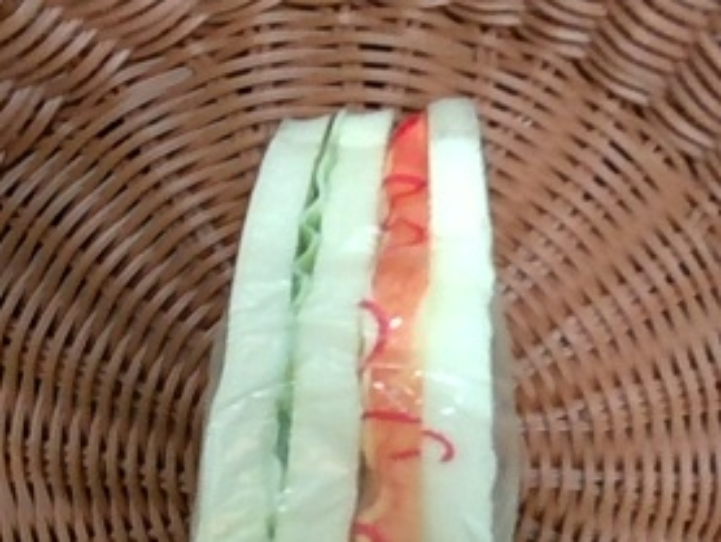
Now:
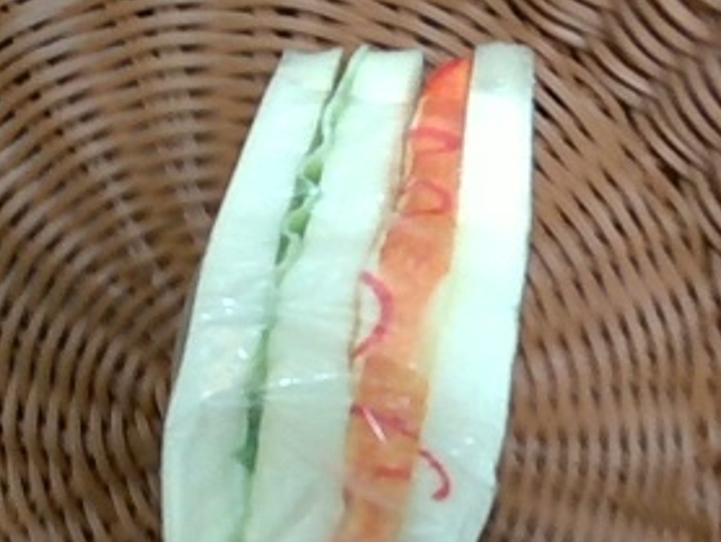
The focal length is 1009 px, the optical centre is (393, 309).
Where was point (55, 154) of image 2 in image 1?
[166, 222]
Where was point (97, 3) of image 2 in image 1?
[199, 83]
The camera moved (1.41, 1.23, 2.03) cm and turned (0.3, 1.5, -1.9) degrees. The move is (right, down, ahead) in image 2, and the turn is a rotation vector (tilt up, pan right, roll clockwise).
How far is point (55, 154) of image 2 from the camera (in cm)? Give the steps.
In image 1: (166, 222)
Lens distortion: small
With the camera's turn undone = (166, 222) rotated by (-0.3, -1.5, 1.9) degrees = (141, 219)
Disparity in x = 141 − 55 = 86 px
Pixels from centre = 141 − 393 = -252 px
Depth = (focal length × move right − pixels from centre × move ahead) ÷ disparity = (1009 × 1.41 − (-252) × 2.03) ÷ 86 = (1422.69 − (-511.56)) ÷ 86 = 1934.25 ÷ 86 = 22.5 cm
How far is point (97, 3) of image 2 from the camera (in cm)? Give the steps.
In image 1: (199, 83)
Lens distortion: small
With the camera's turn undone = (199, 83) rotated by (-0.3, -1.5, 1.9) degrees = (179, 81)
Disparity in x = 179 − 97 = 82 px
Pixels from centre = 179 − 393 = -214 px
Depth = (focal length × move right − pixels from centre × move ahead) ÷ disparity = (1009 × 1.41 − (-214) × 2.03) ÷ 82 = (1422.69 − (-434.42)) ÷ 82 = 1857.11 ÷ 82 = 22.6 cm
